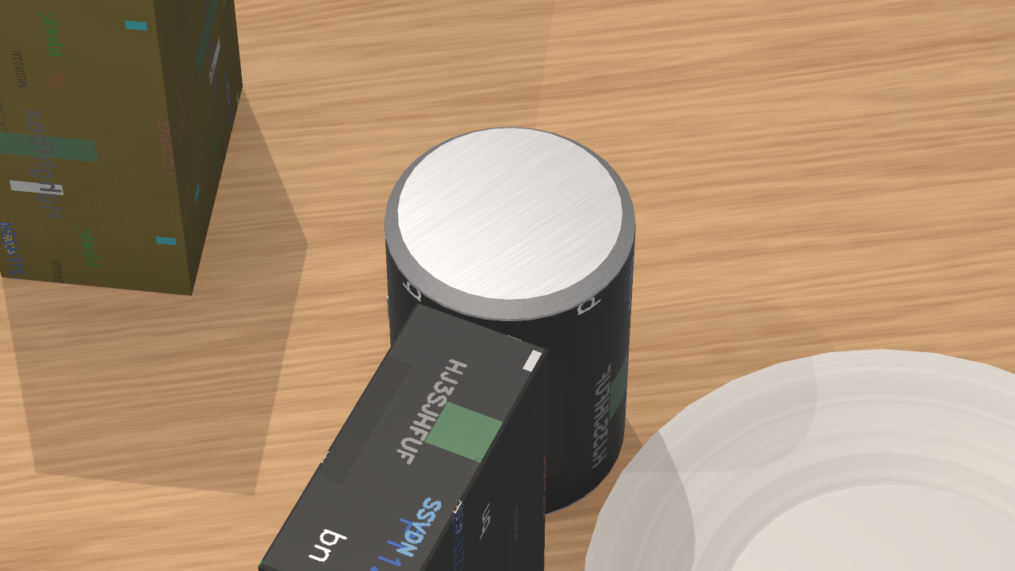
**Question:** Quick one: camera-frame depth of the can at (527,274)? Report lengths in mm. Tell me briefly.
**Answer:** I'd say 852 mm.

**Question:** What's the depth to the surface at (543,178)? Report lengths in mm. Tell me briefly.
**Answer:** The surface at (543,178) sits about 875 mm away.

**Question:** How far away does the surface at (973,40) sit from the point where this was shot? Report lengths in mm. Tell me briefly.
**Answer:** Roughly 1062 mm from the viewpoint.

